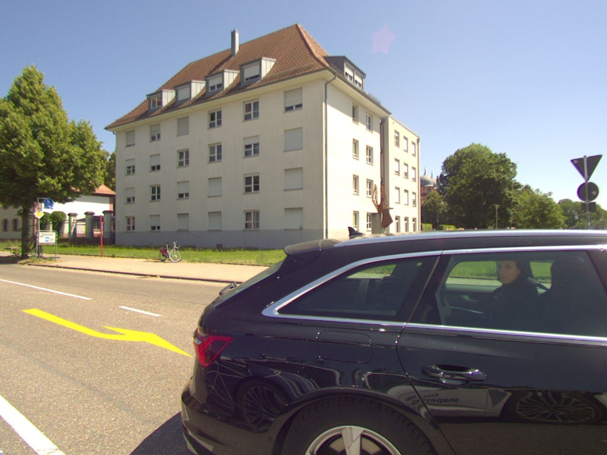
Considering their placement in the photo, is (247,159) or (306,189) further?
(247,159)

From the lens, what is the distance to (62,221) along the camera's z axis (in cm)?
4358

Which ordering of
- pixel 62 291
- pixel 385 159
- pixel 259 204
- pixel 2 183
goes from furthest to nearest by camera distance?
pixel 385 159, pixel 259 204, pixel 2 183, pixel 62 291

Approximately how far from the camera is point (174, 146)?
1322 inches

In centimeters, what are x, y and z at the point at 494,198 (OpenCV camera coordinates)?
(3379, -506, 7256)

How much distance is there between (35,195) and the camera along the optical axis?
21.2 metres

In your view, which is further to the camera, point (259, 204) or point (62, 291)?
point (259, 204)

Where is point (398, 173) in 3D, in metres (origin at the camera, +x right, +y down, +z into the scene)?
(9.31, -5.14, 39.42)

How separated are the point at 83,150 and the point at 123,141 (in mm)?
16201

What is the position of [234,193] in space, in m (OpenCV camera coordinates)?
(-5.38, -2.56, 29.98)

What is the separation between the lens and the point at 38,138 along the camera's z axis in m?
21.0

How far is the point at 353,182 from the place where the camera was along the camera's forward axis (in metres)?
29.6

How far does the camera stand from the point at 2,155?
20.2 m

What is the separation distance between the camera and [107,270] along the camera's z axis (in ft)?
56.6

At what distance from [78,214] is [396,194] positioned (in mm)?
41509

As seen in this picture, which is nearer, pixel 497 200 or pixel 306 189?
pixel 306 189

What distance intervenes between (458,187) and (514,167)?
32.4 ft

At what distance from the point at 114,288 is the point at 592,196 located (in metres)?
14.6

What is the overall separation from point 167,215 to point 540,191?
37749mm

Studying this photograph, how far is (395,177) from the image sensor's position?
3790 cm

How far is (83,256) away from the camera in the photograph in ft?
81.1

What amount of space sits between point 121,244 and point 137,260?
17684 mm

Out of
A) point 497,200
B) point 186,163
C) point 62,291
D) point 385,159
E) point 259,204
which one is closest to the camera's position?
point 62,291
